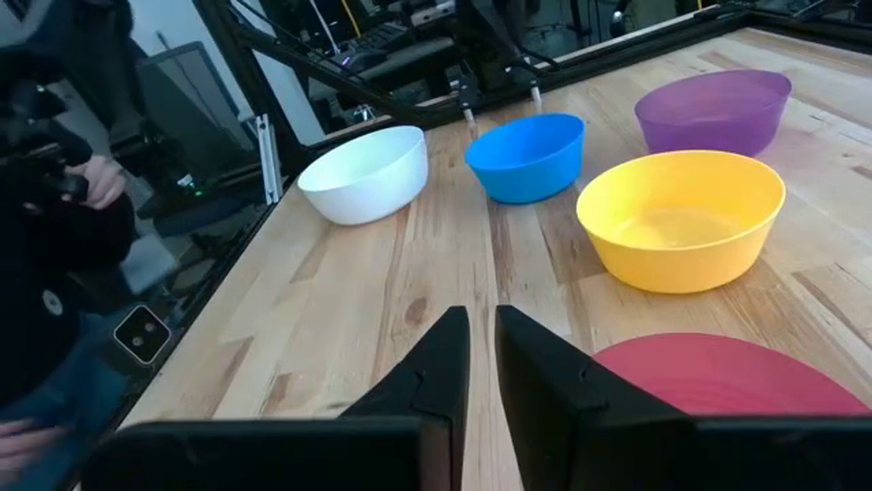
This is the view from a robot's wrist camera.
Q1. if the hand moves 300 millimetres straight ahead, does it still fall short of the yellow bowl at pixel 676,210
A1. no

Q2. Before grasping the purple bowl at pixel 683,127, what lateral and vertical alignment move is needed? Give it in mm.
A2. Approximately 185 millimetres to the right and 19 millimetres up.

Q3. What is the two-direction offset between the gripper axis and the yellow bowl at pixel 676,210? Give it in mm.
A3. To center the yellow bowl at pixel 676,210 on the tool axis, the gripper moves 164 millimetres to the right and 38 millimetres down.

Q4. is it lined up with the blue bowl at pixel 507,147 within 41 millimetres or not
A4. no

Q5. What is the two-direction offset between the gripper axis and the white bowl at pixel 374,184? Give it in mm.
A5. The alignment correction needed for the white bowl at pixel 374,184 in the tool frame is 91 millimetres to the left and 49 millimetres down.

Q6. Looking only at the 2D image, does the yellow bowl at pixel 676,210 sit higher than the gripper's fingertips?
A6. Yes.

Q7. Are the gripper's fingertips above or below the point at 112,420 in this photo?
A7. In the photo, the gripper's fingertips are above the point at 112,420.

